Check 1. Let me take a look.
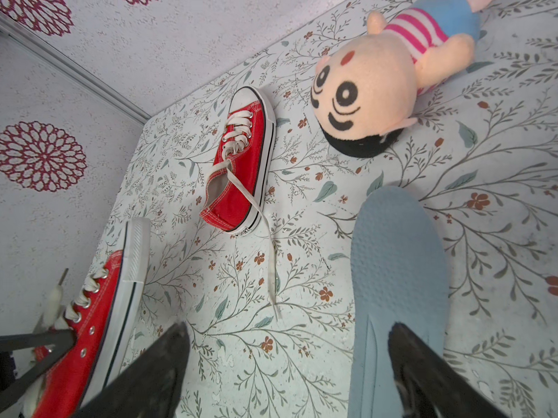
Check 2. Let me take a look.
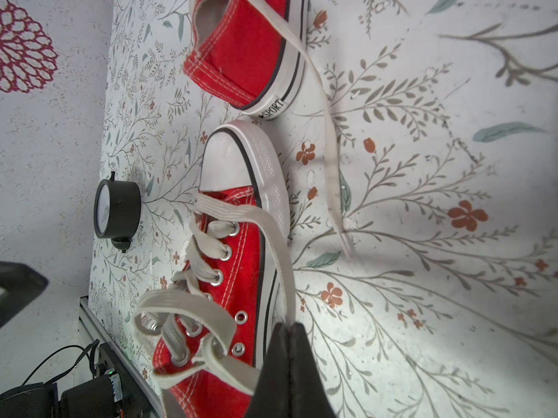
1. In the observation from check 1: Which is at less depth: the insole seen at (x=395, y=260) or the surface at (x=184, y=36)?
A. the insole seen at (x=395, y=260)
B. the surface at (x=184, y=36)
A. the insole seen at (x=395, y=260)
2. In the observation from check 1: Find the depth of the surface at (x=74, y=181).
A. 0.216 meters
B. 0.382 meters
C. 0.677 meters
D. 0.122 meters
C. 0.677 meters
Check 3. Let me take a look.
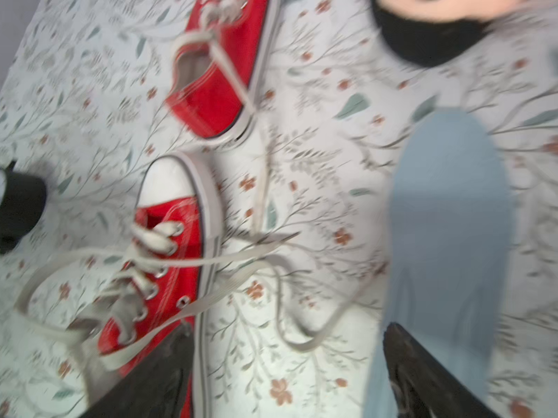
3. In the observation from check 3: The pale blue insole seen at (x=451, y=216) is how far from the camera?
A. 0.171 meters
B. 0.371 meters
A. 0.171 meters
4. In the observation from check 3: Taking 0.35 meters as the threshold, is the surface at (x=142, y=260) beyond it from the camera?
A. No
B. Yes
A. No
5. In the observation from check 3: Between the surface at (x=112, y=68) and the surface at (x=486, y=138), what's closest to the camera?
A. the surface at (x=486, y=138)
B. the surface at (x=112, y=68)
A. the surface at (x=486, y=138)
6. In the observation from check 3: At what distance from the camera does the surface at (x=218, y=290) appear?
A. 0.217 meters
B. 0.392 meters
A. 0.217 meters
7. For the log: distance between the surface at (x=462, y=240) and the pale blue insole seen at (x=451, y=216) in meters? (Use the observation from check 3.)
0.017 meters.
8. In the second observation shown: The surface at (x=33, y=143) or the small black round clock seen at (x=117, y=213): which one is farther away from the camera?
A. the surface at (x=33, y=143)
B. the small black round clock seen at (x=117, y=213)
A. the surface at (x=33, y=143)
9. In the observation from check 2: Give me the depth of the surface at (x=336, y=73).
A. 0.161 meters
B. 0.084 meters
A. 0.161 meters
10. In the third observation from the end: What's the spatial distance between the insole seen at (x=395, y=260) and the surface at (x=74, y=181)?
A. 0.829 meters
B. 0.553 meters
A. 0.829 meters
